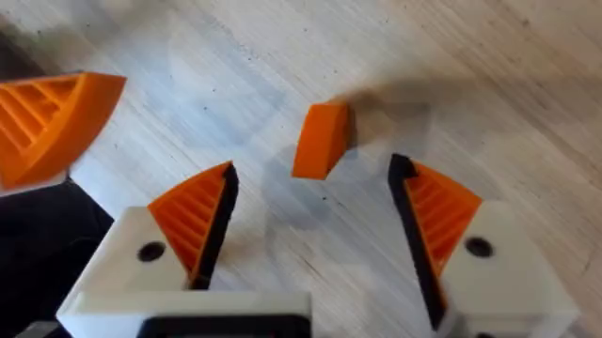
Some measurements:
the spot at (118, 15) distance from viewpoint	30.8 cm
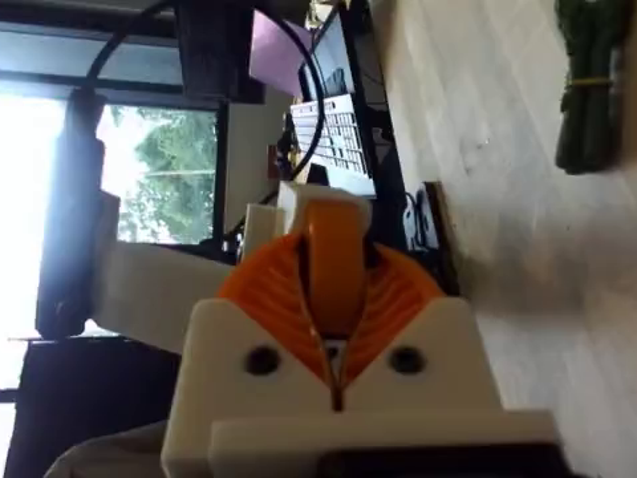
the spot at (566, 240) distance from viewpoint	29.3 cm
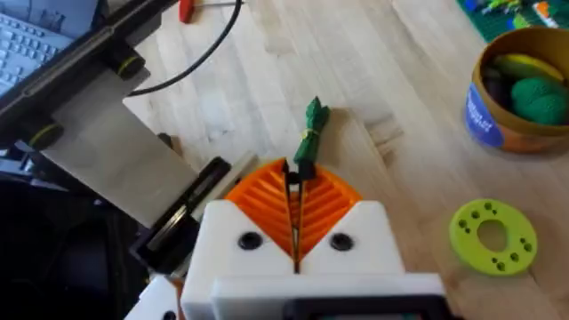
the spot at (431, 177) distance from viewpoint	44.3 cm
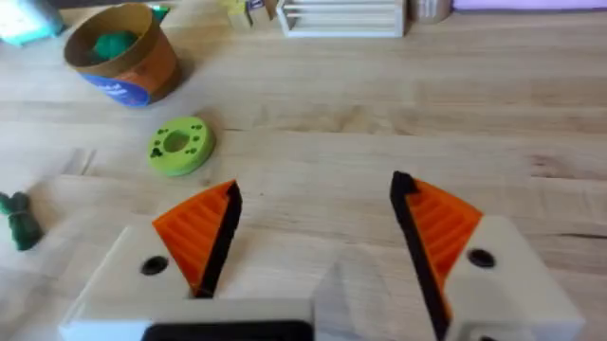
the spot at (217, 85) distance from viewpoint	53.1 cm
